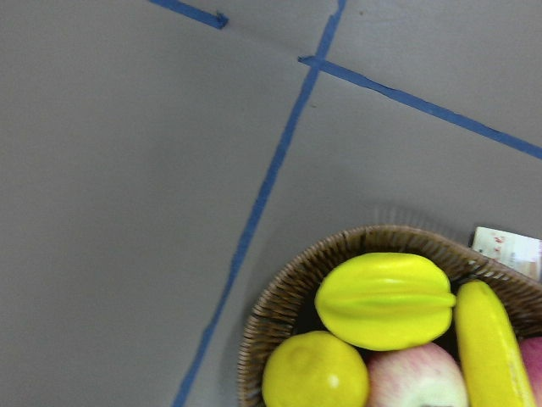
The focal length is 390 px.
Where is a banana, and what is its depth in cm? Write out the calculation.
Location: (489, 356)
Edges: (459, 354), (516, 340)
Size in pixels = sqrt((516 - 459)**2 + (354 - 340)**2) = 59 px
True size ~ 4.0 cm
Distance from the camera = focal length * true size / size in pixels = 390 * 4.0 / 59 = 26.4 cm
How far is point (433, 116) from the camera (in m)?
0.355
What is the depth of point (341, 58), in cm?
35.1
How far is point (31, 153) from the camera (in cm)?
33.6
